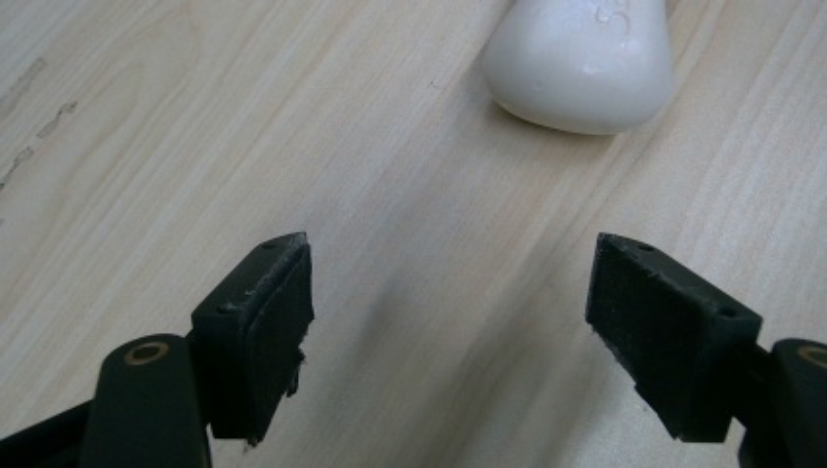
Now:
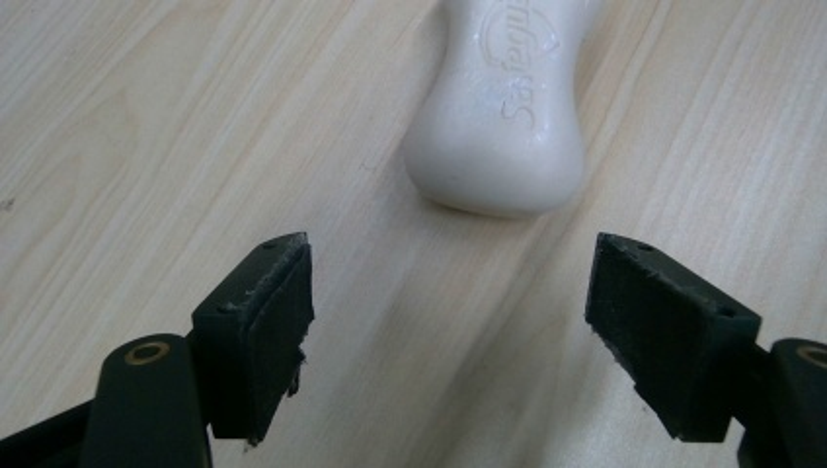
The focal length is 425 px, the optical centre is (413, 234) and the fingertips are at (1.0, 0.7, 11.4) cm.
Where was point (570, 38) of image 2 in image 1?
out of view
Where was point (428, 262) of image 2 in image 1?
[496, 180]
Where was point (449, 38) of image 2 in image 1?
out of view
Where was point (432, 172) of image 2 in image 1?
[516, 77]
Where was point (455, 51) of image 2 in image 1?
out of view
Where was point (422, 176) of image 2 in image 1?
[503, 84]
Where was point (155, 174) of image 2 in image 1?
[217, 84]
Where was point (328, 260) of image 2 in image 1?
[393, 175]
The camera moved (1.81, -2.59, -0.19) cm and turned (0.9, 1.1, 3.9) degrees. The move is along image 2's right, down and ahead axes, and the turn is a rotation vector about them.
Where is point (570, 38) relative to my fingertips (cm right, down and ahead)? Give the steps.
Same point in image 1: out of view, so can't triangulate
Depth ~ 12.1 cm
Right of the camera = (x - centre x) * depth / focal length = (570 - 413) * 12.1 / 425 = 4.5 cm
Down from the camera = (y - centre y) * depth / focal length = (38 - 234) * 12.1 / 425 = -5.6 cm
Offset = (right, down, depth) - fingertips = (4.5, -5.6, 12.1) - (1.0, 0.7, 11.4) = (3.5, -6.3, 0.7) cm
Would closing now pinch that exact spot? no
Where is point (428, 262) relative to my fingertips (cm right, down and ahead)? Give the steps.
Same point in image 1: (496, 180)
Lens distortion: small
Without the rotation = (496, 180) rotated by (-0.9, -1.1, -3.9) degrees = (484, 182)
Shift in y = 182 - 262 = -80 px
Pixels from centre = 182 - 234 = -52 px
Depth = (focal length * move down - pixels from centre * move ahead) / shift = (425 * (-2.59) - (-52) * (-0.19)) / (-80) = (-1100.75 - 9.88) / (-80) = -1110.63 / (-80) = 13.9 cm
Right of the camera = (x - centre x) * depth / focal length = (428 - 413) * 13.9 / 425 = 0.5 cm
Down from the camera = (y - centre y) * depth / focal length = (262 - 234) * 13.9 / 425 = 0.9 cm
Offset = (right, down, depth) - fingertips = (0.5, 0.9, 13.9) - (1.0, 0.7, 11.4) = (-0.5, 0.2, 2.5) cm
Would closing now pinch that exact spot? no
